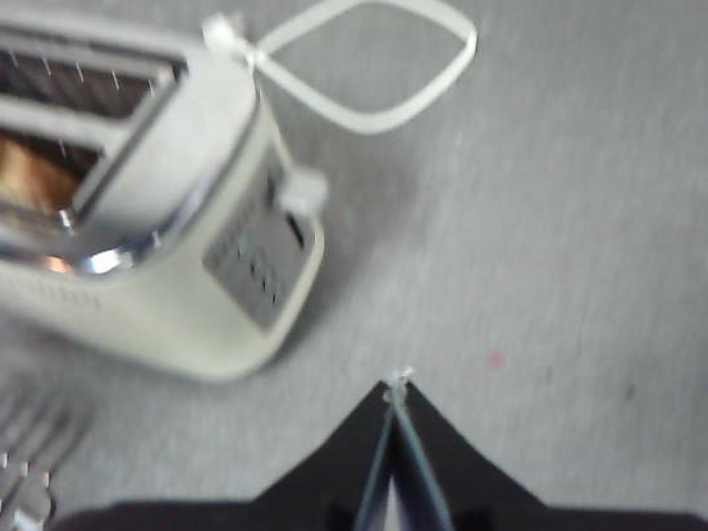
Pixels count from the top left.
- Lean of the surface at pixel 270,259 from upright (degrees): 0
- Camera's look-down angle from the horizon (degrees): 61
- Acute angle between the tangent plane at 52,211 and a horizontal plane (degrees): 6
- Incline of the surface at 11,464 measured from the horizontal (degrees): 5
